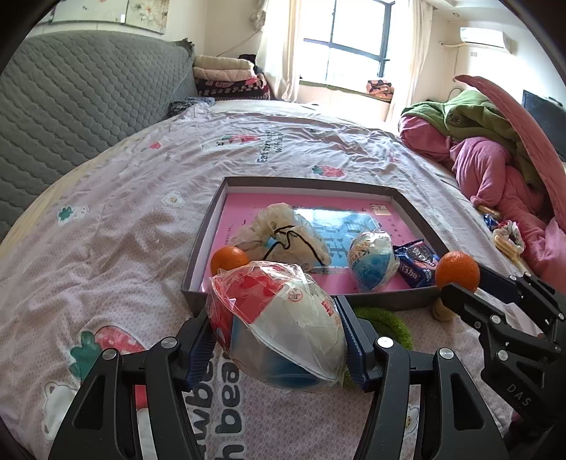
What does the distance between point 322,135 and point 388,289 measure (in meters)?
0.578

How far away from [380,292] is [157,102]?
127.7 centimetres

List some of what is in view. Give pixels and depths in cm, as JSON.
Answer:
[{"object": "grey tray", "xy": [209, 226], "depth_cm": 25.0}, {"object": "bedsheet", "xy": [123, 219], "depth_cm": 25.8}, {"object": "dark blue cookie packet", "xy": [417, 262], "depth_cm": 20.6}, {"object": "plastic-wrapped bowl", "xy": [276, 322], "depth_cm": 7.2}, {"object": "cream drawstring pouch", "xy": [283, 229], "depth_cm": 20.5}, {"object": "blue wrapped bowl", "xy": [371, 262], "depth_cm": 18.2}]

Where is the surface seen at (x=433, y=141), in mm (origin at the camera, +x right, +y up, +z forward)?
(652, 431, 684)

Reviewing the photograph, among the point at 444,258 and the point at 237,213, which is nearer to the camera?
the point at 444,258

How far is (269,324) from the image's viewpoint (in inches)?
2.82

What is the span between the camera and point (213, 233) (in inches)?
10.26

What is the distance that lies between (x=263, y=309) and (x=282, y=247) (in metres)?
0.126

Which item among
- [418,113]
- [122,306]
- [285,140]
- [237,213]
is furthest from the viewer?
[418,113]

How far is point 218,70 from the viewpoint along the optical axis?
4.279 ft

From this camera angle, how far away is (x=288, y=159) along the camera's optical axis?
1.527 feet

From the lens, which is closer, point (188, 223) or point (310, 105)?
point (188, 223)

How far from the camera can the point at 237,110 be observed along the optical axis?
3.361 feet

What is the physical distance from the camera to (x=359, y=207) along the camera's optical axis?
1.101 ft

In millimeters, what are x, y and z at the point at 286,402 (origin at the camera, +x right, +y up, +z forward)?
(5, -115, 127)

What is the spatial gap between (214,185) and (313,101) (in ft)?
8.711

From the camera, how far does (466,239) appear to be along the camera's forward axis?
0.311 meters

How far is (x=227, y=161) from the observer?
426mm
